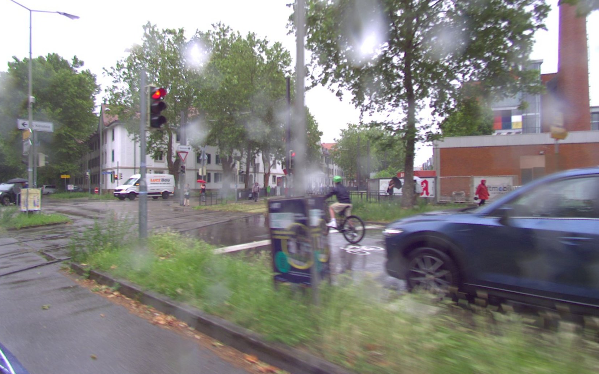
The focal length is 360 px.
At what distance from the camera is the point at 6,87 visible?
45.4 meters

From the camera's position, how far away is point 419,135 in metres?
15.4

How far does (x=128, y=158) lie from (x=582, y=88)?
6058 cm

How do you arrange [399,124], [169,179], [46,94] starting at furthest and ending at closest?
[46,94]
[169,179]
[399,124]

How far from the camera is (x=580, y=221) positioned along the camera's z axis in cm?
340

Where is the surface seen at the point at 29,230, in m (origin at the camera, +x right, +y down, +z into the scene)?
(-8.59, 1.34, 11.23)

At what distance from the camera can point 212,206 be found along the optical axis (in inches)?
874

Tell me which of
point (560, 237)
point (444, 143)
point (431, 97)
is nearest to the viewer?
point (560, 237)

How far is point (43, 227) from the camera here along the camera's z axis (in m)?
11.9

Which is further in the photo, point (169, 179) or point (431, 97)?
point (169, 179)

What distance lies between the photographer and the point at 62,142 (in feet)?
158

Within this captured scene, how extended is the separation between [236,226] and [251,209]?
7.87m

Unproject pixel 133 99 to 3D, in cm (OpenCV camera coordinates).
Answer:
(-1598, -818, 3401)

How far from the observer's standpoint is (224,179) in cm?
4817

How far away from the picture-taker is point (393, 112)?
15.7 meters

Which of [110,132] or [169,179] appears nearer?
[169,179]

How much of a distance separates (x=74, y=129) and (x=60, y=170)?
23.7 feet

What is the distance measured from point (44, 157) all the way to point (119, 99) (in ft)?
85.5

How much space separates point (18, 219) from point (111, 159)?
4364 centimetres

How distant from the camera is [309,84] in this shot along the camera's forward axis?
3655mm

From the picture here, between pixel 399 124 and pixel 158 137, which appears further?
pixel 158 137

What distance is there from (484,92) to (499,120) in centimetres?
3746

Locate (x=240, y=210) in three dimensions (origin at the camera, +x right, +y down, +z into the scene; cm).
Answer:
(-320, 123, 1951)
